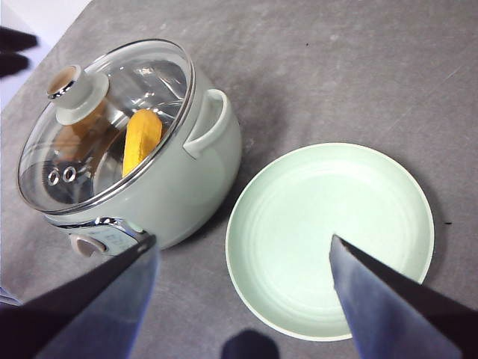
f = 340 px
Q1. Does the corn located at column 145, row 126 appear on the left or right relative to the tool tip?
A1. The answer is left.

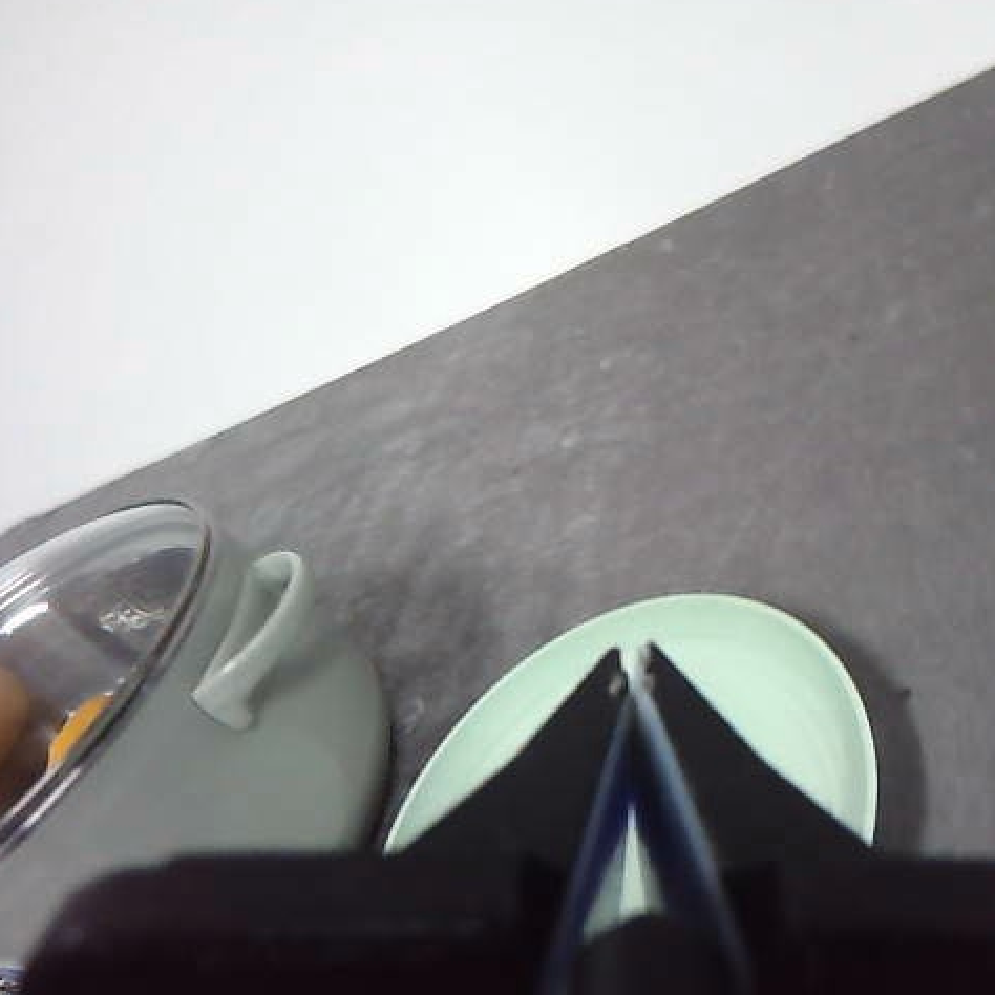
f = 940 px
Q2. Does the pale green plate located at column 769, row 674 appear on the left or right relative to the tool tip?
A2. The answer is right.

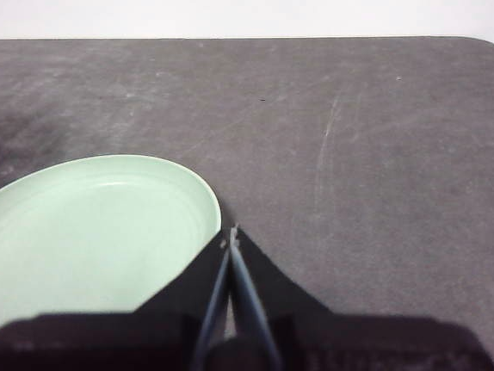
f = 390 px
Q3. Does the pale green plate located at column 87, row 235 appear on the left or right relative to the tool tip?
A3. The answer is left.

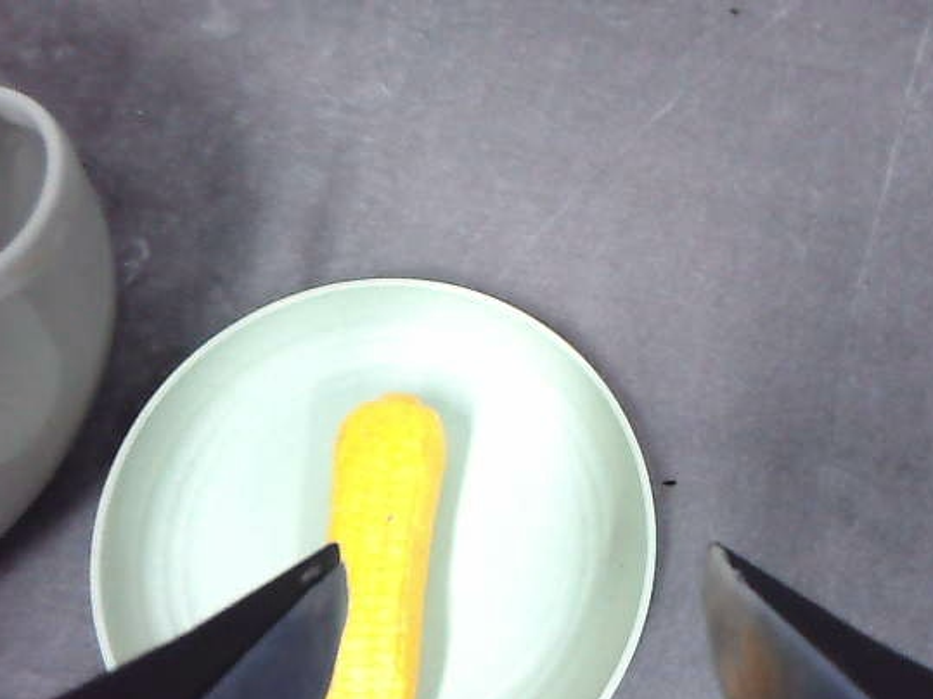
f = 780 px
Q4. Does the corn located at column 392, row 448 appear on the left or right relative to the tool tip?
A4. The answer is left.

